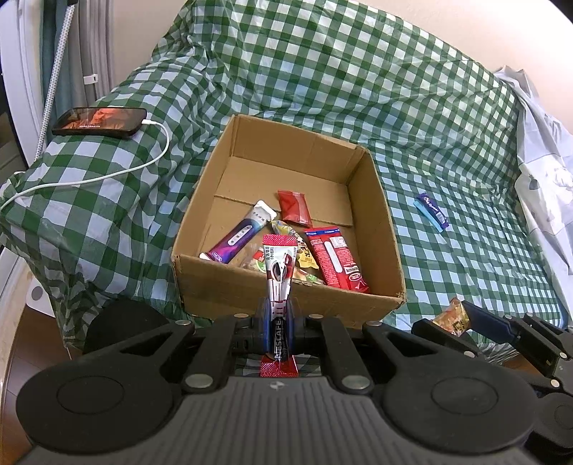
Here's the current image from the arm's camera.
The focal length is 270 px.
[request] Looking at this photo, would you say the bar at column 453, row 317 is nearer to the camera than the phone at column 100, row 121? (yes/no)
[reply] yes
[request] camera to the spot at pixel column 194, row 26 longer than camera to the open cardboard box at column 222, row 290? (yes/no)
[reply] yes
[request] Is the spot at pixel column 182, row 24 nearer to the camera than the spot at pixel column 128, row 308, or the other way round?
[reply] the spot at pixel column 128, row 308
[request] Is the spot at pixel column 304, row 298 less than 0.61 m from the camera? (yes/no)
[reply] yes
[request] Quick check: how far is the bar at column 453, row 317 from the open cardboard box at column 222, row 290? [metres] A rough figure will do.
[reply] 0.23 m
[request] Estimate depth: the spot at pixel column 317, row 70. [metres] A rough figure will do.
[reply] 0.64 m
[request] Give the depth of the spot at pixel column 470, row 392 relative to the camera. [metres] A rough figure will do.
[reply] 0.05 m
[request] Estimate depth: the spot at pixel column 62, row 193. [metres] A rough figure will do.
[reply] 0.23 m
